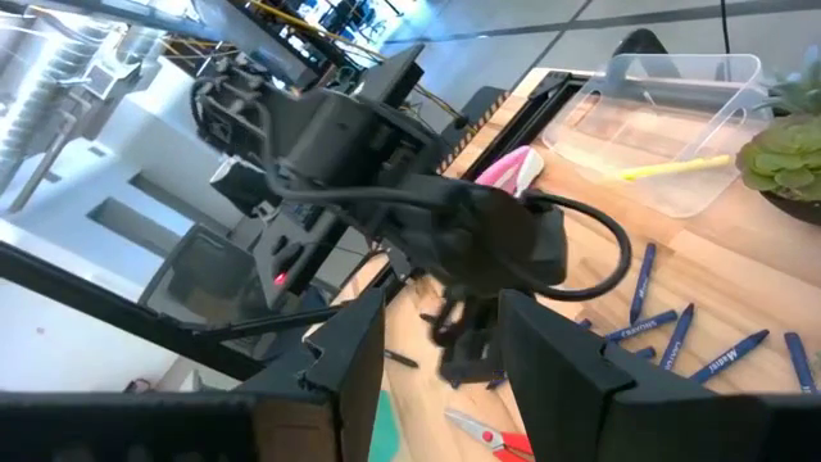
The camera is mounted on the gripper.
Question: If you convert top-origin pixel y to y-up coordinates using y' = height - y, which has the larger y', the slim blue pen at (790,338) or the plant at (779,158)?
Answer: The plant.

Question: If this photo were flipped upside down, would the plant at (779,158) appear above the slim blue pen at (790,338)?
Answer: No.

